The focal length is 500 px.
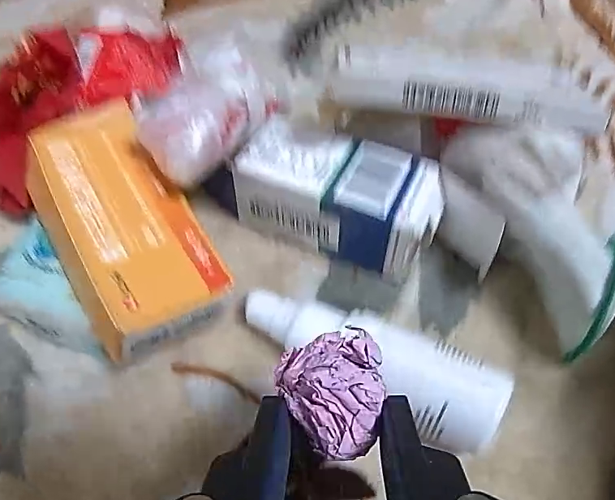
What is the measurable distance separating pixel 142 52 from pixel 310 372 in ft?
0.751

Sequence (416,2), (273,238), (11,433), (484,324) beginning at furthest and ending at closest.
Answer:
(416,2), (273,238), (484,324), (11,433)

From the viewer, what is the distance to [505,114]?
0.174 metres

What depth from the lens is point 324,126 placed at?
0.689ft

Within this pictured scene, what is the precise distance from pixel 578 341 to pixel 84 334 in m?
0.191

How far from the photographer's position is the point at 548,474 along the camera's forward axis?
0.506ft

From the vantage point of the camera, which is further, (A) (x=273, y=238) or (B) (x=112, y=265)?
(A) (x=273, y=238)

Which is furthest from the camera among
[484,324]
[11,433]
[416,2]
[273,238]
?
[416,2]

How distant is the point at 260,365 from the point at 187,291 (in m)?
0.041

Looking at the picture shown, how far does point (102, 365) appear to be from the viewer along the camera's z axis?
175 millimetres

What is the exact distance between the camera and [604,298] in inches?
6.27

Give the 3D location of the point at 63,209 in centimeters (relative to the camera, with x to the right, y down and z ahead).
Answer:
(-8.9, -1.6, 16.6)

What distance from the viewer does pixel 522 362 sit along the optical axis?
0.600ft

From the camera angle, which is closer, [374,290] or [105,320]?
[105,320]

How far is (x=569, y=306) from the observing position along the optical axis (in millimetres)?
172

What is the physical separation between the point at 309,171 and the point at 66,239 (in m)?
0.096

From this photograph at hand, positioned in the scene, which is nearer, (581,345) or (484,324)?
(581,345)

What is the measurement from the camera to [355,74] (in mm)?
175

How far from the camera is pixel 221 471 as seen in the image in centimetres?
8.6

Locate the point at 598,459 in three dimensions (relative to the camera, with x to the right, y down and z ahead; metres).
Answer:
(0.112, 0.080, 0.157)

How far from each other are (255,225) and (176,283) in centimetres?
6.4

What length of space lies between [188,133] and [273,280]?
0.069 m

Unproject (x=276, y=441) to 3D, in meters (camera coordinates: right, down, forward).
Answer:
(-0.007, 0.038, 0.095)
